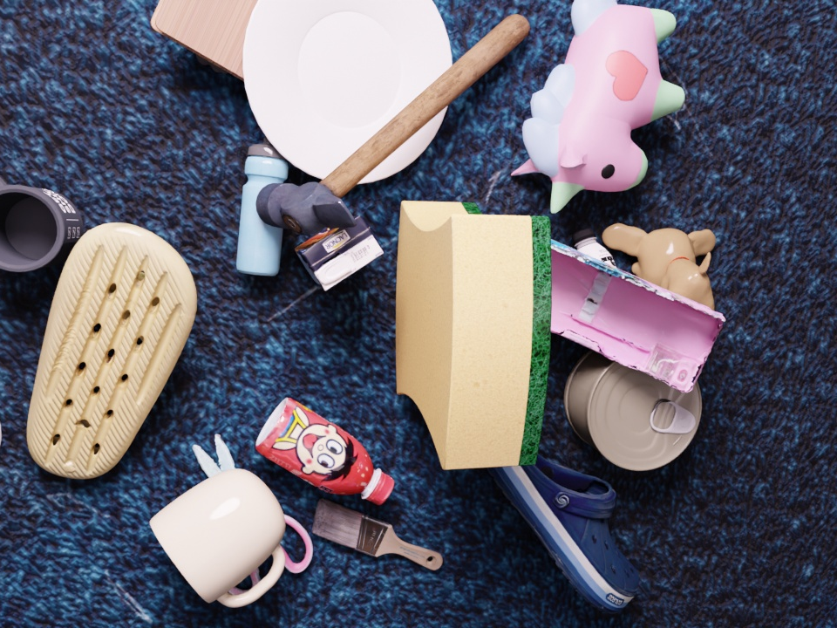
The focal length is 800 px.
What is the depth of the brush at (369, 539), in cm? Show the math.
Edge pixels: (315, 513), (442, 564)
Real size across the line of sight ~ 14.3 cm
Apparent size = sqrt((442 - 315)**2 + (564 - 513)**2) = 137 px
Depth = focal length * real size / apparent size = 800 * 14.3 / 137 = 83.5 cm
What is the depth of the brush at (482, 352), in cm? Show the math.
Edge pixels: (472, 203), (472, 468)
Real size across the line of sight ~ 23.4 cm
Apparent size = 468 - 203 = 265 px
Depth = focal length * real size / apparent size = 800 * 23.4 / 265 = 70.6 cm
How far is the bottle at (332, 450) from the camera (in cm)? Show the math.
Edge pixels: (266, 421), (390, 494)
Real size across the line of sight ~ 14.2 cm
Apparent size = sqrt((390 - 266)**2 + (494 - 421)**2) = 144 px
Depth = focal length * real size / apparent size = 800 * 14.2 / 144 = 78.9 cm
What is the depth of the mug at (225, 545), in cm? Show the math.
Edge pixels: (191, 488), (263, 594)
Real size across the line of sight ~ 11.9 cm
Apparent size = sqrt((263 - 191)**2 + (594 - 488)**2) = 128 px
Depth = focal length * real size / apparent size = 800 * 11.9 / 128 = 74.4 cm
